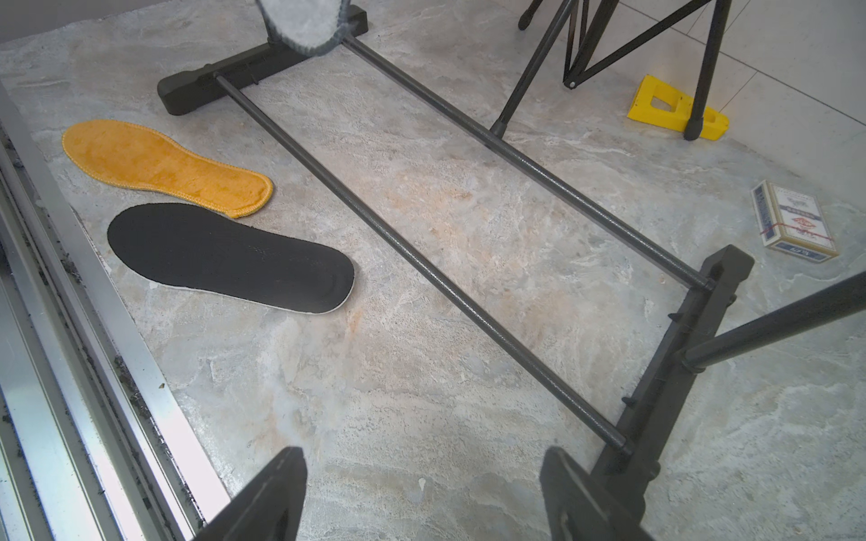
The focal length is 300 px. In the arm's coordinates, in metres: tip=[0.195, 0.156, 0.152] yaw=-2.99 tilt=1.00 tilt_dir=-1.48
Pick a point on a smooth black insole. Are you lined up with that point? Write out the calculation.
Smooth black insole: pixel (224, 256)
Going straight down, the gripper lands at: (403, 469)
Offset right in the picture ≈ -0.171 m
Offset up in the picture ≈ 0.159 m
Picture right, in the arm's axes = (cos(yaw), sin(yaw)) = (cos(-2.99), sin(-2.99)) = (-0.989, -0.151)
Picture up, in the arm's axes = (-sin(yaw), cos(yaw)) = (0.151, -0.989)
Move = offset right · picture right + offset up · picture up = -0.171 · (-0.989, -0.151) + 0.159 · (0.151, -0.989) = (0.193, -0.131) m
Goal = tip + move = (0.195, 0.156) + (0.193, -0.131) = (0.388, 0.025) m
Distance to move = √(0.193² + (-0.131)²) = 0.233 m
Lined up (within 0.02 m)? 0.233 ≥ 0.02, so no
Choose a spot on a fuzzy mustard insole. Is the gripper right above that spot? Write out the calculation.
Fuzzy mustard insole: pixel (164, 166)
Going straight down, the gripper lands at: (403, 469)
Offset right in the picture ≈ -0.266 m
Offset up in the picture ≈ 0.263 m
Picture right, in the arm's axes = (cos(yaw), sin(yaw)) = (cos(-2.99), sin(-2.99)) = (-0.989, -0.151)
Picture up, in the arm's axes = (-sin(yaw), cos(yaw)) = (0.151, -0.989)
Move = offset right · picture right + offset up · picture up = -0.266 · (-0.989, -0.151) + 0.263 · (0.151, -0.989) = (0.303, -0.220) m
Goal = tip + move = (0.195, 0.156) + (0.303, -0.220) = (0.498, -0.064) m
Distance to move = √(0.303² + (-0.220)²) = 0.374 m
Lined up (within 0.02 m)? 0.374 ≥ 0.02, so no
